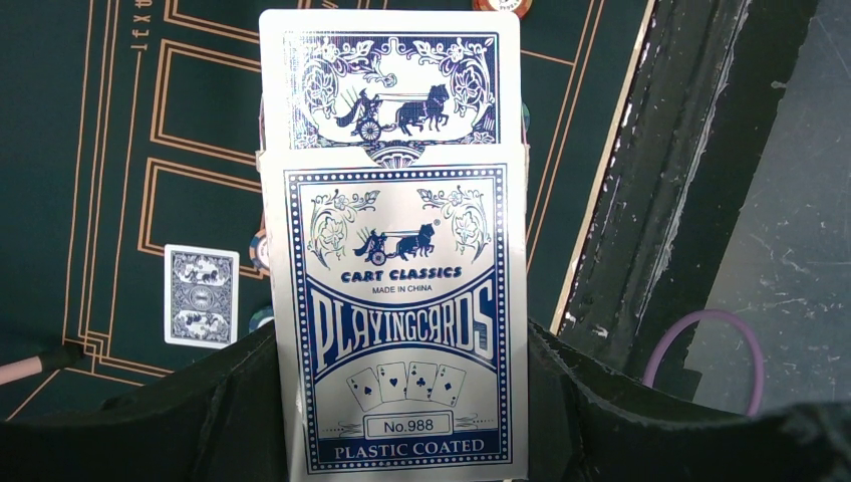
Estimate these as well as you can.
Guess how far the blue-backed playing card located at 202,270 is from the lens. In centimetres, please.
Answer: 36.0 cm
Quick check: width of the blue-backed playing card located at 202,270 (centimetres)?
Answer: 6.3 cm
